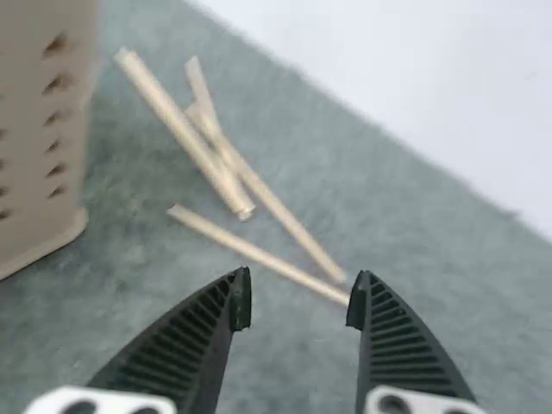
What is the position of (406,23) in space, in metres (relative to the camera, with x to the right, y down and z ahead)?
(0.155, -0.208, 0.453)

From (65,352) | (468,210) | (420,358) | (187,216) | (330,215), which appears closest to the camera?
(420,358)

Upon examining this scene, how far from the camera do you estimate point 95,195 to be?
0.27m

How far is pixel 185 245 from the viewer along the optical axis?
26.5cm

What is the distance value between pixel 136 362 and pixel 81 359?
140 millimetres

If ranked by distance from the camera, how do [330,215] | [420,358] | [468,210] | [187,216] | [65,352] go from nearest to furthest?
1. [420,358]
2. [65,352]
3. [187,216]
4. [330,215]
5. [468,210]

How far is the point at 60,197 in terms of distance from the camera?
213mm

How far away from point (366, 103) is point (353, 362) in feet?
1.22

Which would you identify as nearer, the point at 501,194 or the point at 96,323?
the point at 96,323

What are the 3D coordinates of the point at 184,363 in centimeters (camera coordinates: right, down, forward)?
(-2.0, 3.6, 8.8)

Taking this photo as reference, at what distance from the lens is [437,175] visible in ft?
1.58

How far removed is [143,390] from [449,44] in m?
0.48

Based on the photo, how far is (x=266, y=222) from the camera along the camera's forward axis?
1.035 ft

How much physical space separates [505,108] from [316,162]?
0.24 m

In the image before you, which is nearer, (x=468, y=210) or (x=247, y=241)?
(x=247, y=241)

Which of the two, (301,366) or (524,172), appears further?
(524,172)

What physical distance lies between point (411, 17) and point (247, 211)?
0.31 m

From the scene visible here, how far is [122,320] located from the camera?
8.59 inches

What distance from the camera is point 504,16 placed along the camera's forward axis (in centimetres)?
41.0

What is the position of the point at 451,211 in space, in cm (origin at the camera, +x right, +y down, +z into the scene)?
(20.2, 0.9, 44.4)

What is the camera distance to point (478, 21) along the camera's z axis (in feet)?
1.39

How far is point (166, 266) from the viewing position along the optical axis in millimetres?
249

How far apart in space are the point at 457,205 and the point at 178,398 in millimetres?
445
